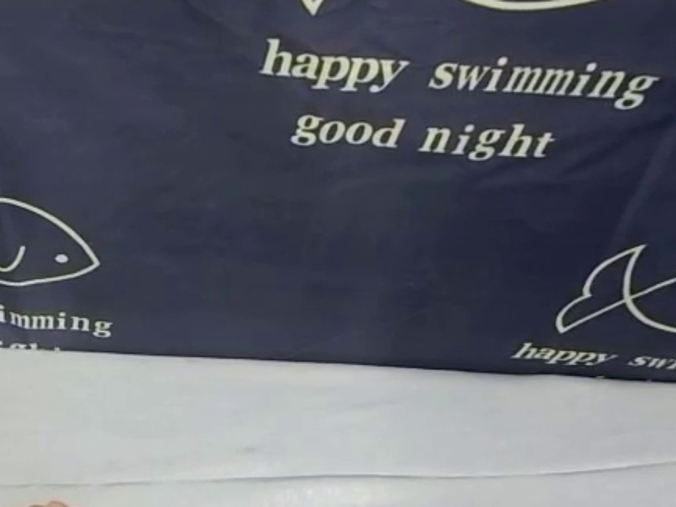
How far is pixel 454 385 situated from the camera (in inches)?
27.87

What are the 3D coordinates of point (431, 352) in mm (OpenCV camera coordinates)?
(87, 103, 700)

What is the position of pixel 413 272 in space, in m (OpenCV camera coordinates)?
(0.062, 0.019, 0.630)

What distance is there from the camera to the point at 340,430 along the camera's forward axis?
2.073 ft

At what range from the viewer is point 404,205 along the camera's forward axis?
58.7cm

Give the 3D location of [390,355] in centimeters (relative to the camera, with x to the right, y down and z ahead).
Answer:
(4.9, 10.6, 69.5)

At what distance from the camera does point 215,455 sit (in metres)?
0.587

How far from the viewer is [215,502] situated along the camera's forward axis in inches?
21.17

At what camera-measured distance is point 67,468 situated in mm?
550

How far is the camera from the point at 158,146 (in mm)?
545

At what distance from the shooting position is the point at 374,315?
2.156 feet

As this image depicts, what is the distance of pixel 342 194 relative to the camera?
0.577 metres
